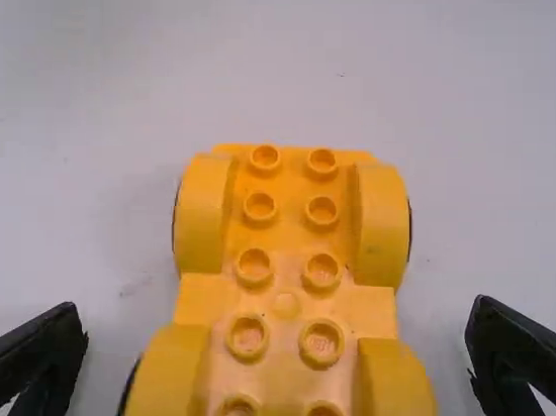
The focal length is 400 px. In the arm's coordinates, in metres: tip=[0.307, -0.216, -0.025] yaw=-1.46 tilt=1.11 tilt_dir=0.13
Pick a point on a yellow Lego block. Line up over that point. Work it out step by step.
Yellow Lego block: at (291, 236)
Spot straight below the gripper: (274, 320)
Error right in the image ≈ 0.005 m
Error up in the image ≈ 0.020 m
Image right, in the arm's axes = (cos(yaw), sin(yaw)) = (cos(-1.46), sin(-1.46)) = (0.111, -0.994)
Image up, in the arm's axes = (-sin(yaw), cos(yaw)) = (0.994, 0.111)
Move = error right * image right + error up * image up = 0.005 * (0.111, -0.994) + 0.020 * (0.994, 0.111) = (0.020, -0.003) m
Target = tip + move = (0.307, -0.216) + (0.020, -0.003) = (0.327, -0.219) m
Length of the move = sqrt(0.020^2 + (-0.003)^2) = 0.02022 m
Lined up before moving (within 0.02 m)? 0.02022 >= 0.02, so no
